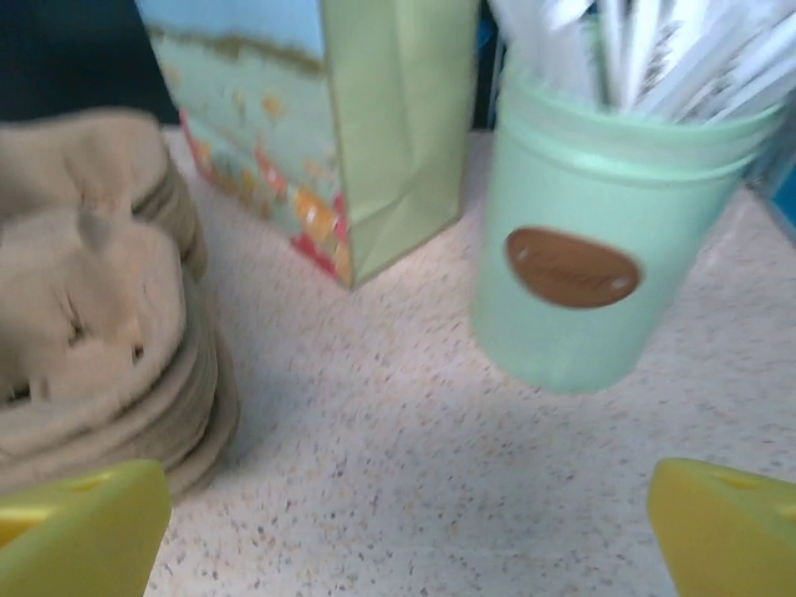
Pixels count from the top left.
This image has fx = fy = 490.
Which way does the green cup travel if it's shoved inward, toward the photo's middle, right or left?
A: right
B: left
B
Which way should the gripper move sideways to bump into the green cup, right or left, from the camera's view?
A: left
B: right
B
